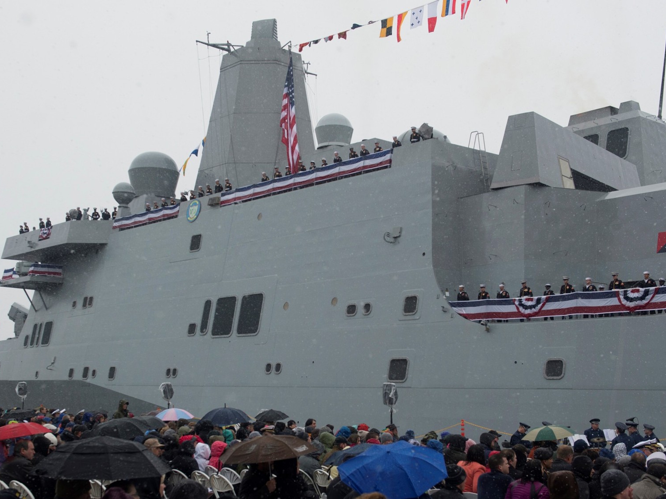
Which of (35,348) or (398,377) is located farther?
(35,348)

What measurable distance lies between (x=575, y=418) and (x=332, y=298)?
6657mm

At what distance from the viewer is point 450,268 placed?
16.6 meters

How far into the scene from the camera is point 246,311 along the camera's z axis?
1997cm

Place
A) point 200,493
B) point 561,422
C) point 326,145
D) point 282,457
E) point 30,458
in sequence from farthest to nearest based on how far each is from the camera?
1. point 326,145
2. point 561,422
3. point 30,458
4. point 282,457
5. point 200,493

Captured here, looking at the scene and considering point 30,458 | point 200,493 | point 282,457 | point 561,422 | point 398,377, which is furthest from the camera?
point 398,377

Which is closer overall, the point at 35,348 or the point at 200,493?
the point at 200,493

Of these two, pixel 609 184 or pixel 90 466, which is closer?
pixel 90 466

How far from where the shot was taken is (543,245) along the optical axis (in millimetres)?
15782

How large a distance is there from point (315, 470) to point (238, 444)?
1.69 metres

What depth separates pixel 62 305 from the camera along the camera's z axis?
1076 inches

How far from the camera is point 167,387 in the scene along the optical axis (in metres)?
19.7

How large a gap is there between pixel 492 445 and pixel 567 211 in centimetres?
779

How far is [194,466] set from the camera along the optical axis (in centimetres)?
800

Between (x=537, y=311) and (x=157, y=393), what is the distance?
38.9 ft

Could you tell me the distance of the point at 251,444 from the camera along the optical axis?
6.55m

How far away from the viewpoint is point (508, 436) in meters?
14.0

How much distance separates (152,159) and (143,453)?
22694 millimetres

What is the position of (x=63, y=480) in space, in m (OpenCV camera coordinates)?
(-1.86, 1.60, 5.30)

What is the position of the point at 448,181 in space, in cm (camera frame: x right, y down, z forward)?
(261, -154, 1702)

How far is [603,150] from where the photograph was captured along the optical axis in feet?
62.4

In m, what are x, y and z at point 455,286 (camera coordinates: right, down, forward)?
(2.71, 0.81, 16.58)

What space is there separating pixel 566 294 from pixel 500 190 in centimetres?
331
